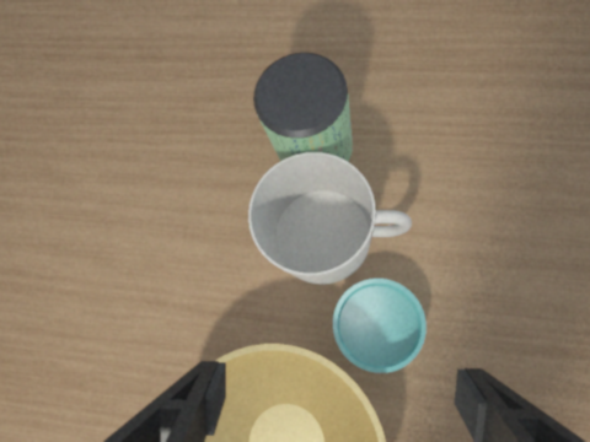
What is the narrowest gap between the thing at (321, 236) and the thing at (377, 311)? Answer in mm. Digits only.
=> 12
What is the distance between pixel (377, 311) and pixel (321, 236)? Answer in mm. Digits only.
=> 86
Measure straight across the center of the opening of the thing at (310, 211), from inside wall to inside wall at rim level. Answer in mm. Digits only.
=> 94
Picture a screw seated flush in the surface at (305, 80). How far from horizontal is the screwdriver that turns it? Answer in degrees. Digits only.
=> 90
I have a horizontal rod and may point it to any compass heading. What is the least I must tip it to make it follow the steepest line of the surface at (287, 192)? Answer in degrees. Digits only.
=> 88
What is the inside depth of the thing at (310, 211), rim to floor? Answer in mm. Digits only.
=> 83
